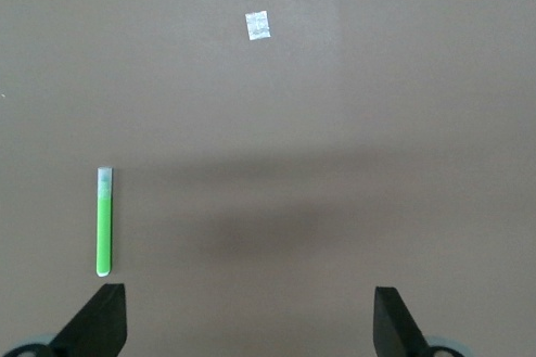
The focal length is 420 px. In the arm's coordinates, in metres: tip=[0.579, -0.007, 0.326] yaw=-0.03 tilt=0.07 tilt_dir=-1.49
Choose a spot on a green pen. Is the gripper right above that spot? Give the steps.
Green pen: at (104, 207)
Spot straight below the gripper: (267, 145)
Offset right in the picture: about -0.194 m
Offset up in the picture: about -0.071 m
Picture right, in the arm's axes = (cos(yaw), sin(yaw)) = (cos(-0.03), sin(-0.03)) = (1.000, -0.030)
Picture up, in the arm's axes = (-sin(yaw), cos(yaw)) = (0.030, 1.000)
Move = offset right * picture right + offset up * picture up = -0.194 * (1.000, -0.030) + (-0.071) * (0.030, 1.000) = (-0.196, -0.065) m
Goal = tip + move = (0.579, -0.007) + (-0.196, -0.065) = (0.383, -0.072) m
Distance to move = sqrt((-0.196)^2 + (-0.065)^2) = 0.206 m
Lined up (within 0.02 m)? 0.206 >= 0.02, so no
